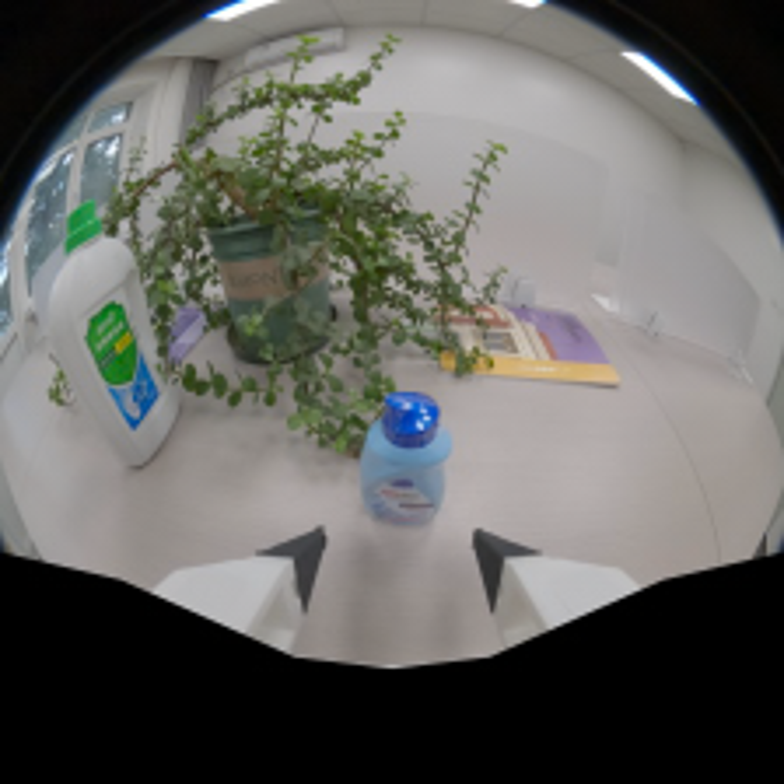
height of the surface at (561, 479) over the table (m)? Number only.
0.000
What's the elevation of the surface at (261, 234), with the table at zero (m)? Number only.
0.160
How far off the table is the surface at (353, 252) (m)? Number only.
0.126
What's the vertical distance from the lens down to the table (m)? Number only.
0.209
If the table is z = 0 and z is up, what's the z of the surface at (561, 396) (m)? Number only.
0.000
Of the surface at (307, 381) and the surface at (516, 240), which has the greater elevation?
surface at (516, 240)
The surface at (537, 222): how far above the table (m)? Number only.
0.161
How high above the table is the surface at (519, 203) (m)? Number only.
0.185
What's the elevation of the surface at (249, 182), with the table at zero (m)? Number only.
0.214
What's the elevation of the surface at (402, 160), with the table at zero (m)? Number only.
0.230
